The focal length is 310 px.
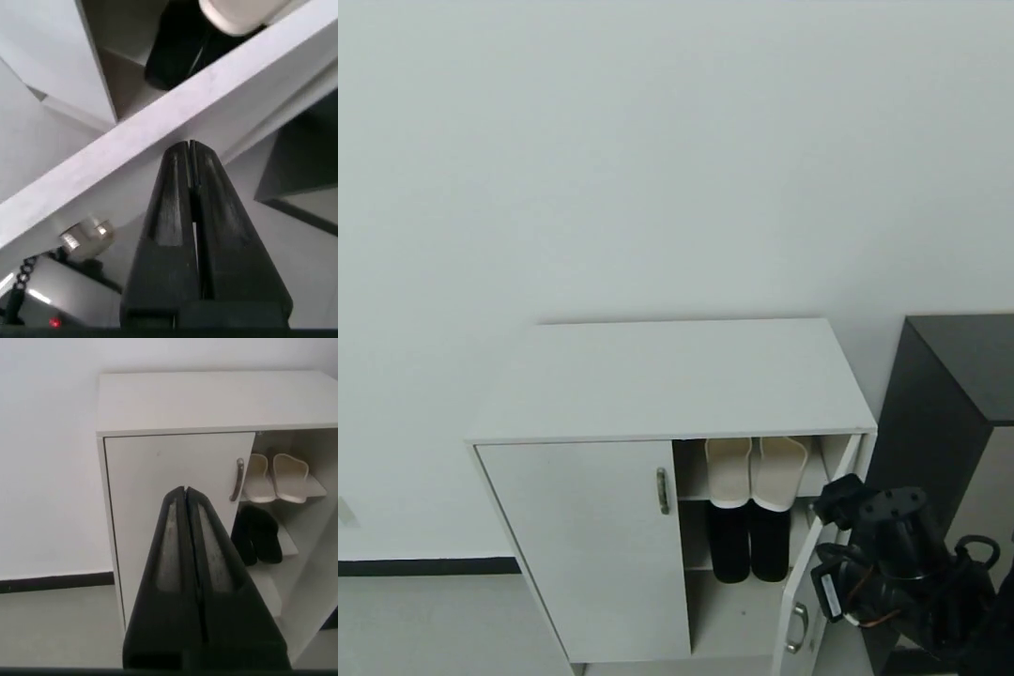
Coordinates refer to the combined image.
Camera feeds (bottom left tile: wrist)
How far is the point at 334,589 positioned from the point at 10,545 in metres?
0.96

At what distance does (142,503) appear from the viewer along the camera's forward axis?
55.3 cm

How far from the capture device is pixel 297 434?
84.7 cm

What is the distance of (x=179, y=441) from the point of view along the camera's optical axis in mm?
488

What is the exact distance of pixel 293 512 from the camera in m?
0.90

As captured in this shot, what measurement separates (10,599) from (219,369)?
104.4cm

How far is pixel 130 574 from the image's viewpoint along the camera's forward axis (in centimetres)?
68.5

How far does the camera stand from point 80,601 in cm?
112.2

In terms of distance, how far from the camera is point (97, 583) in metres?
1.17

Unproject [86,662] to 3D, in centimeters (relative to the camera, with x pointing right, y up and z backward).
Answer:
(-26.0, -49.1, -95.0)

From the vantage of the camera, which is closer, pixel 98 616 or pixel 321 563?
pixel 321 563

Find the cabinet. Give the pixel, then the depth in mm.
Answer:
(237, 403), 563 mm

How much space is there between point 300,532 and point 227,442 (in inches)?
19.14

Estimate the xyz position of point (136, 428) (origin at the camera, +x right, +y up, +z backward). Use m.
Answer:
(-0.049, 0.117, -0.459)

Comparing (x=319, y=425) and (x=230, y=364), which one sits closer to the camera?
(x=319, y=425)

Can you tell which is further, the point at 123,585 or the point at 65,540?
the point at 65,540

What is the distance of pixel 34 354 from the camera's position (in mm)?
645

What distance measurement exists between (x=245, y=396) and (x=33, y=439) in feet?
1.70
